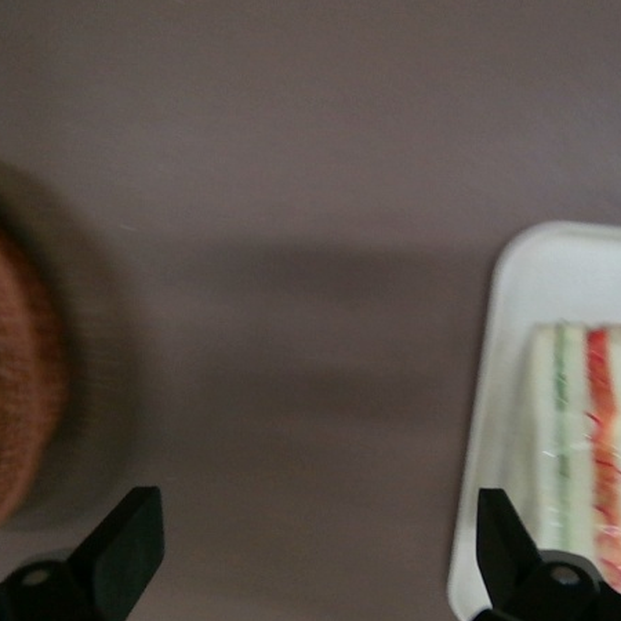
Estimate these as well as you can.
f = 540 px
left/right shift for the sandwich located at [587, 457]	4.7 inches to the right
camera depth of the sandwich located at [587, 457]	10.2 inches
